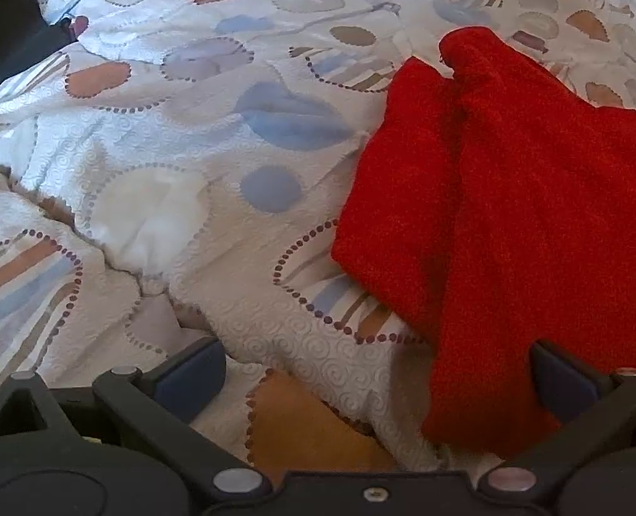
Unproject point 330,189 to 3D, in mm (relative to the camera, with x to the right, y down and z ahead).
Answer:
(6, -34, 229)

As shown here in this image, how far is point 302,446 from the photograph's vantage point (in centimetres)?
14.3

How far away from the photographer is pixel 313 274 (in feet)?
0.623

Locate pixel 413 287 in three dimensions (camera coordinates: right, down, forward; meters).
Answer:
(0.035, 0.011, 0.169)

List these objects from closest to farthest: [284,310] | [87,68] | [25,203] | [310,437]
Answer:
[310,437] < [284,310] < [25,203] < [87,68]

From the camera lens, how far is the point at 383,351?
0.530ft

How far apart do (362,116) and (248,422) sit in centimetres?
19.1

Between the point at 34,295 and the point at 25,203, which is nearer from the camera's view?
the point at 34,295

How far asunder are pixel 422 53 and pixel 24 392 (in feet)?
1.185

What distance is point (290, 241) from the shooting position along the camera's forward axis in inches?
8.10

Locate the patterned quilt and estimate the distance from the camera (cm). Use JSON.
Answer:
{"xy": [196, 127], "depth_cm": 22.7}

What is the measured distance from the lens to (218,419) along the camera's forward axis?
0.136 m

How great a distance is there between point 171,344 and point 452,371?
0.095 m

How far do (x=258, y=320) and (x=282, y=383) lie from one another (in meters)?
0.026

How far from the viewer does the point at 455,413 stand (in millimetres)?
140

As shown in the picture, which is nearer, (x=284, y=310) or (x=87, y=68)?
(x=284, y=310)

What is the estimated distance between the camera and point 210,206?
0.210 m

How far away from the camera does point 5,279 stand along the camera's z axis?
0.571 feet

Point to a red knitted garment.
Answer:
(608, 202)
